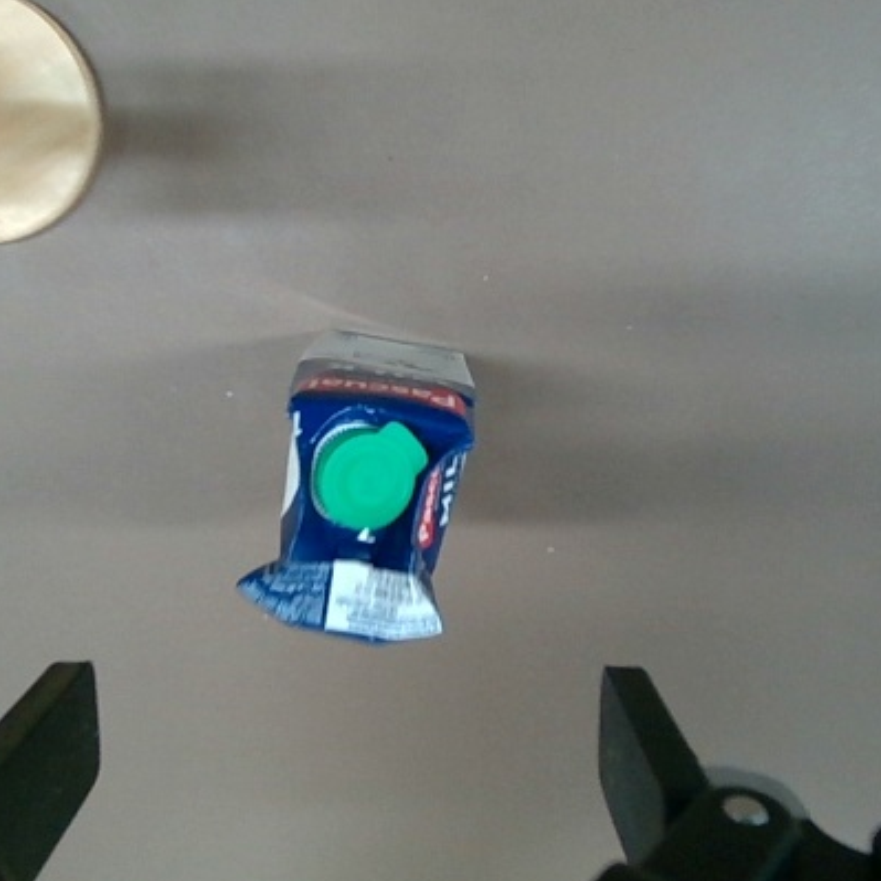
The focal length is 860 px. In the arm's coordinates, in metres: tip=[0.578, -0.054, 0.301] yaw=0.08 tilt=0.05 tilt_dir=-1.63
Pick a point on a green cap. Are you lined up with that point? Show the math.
Green cap: pixel (363, 478)
Spot straight below the gripper: (372, 543)
Gap right in the picture ≈ -0.002 m
Gap up in the picture ≈ 0.021 m
Picture right, in the arm's axes = (cos(yaw), sin(yaw)) = (cos(0.08), sin(0.08)) = (0.997, 0.080)
Picture up, in the arm's axes = (-sin(yaw), cos(yaw)) = (-0.080, 0.997)
Move = gap right × picture right + gap up × picture up = -0.002 × (0.997, 0.080) + 0.021 × (-0.080, 0.997) = (-0.004, 0.021) m
New position = tip + move = (0.578, -0.054) + (-0.004, 0.021) = (0.574, -0.033) m
Distance to move = √((-0.004)² + 0.021²) = 0.021 m
Lined up (within 0.02 m)? 0.021 ≥ 0.02, so no
